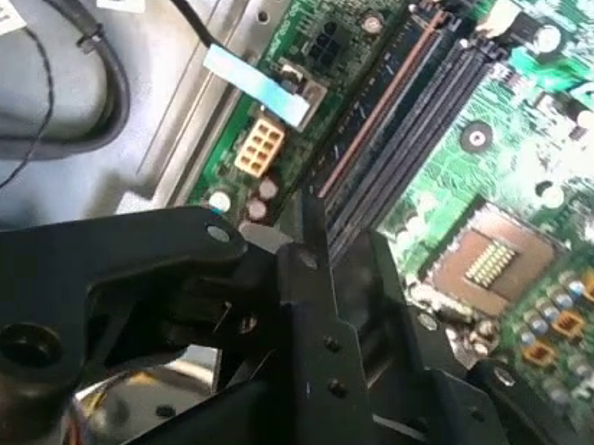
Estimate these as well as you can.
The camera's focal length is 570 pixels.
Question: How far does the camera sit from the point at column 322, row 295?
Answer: about 11.0 cm

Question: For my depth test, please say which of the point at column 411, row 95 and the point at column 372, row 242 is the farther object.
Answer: the point at column 411, row 95

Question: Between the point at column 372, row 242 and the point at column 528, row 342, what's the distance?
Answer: about 13.3 cm

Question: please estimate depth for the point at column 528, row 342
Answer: about 24.2 cm

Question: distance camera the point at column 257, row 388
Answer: about 8.4 cm

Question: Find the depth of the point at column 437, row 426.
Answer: about 8.4 cm

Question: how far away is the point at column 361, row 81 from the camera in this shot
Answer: about 19.4 cm

